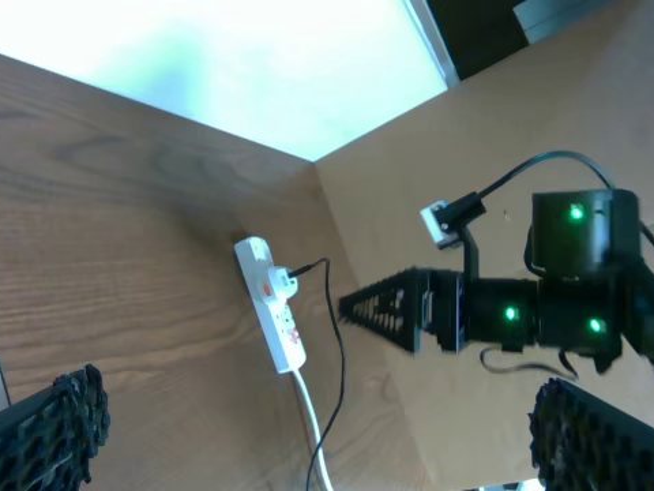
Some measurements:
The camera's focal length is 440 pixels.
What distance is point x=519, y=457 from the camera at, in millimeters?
Around 882 mm.
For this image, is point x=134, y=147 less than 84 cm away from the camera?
Yes.
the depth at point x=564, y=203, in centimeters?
Around 32.2 cm.
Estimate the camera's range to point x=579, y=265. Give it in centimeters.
Around 32.2 cm.
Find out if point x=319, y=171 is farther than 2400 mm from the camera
No.
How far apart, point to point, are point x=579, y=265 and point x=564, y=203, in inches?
Around 1.8 in.
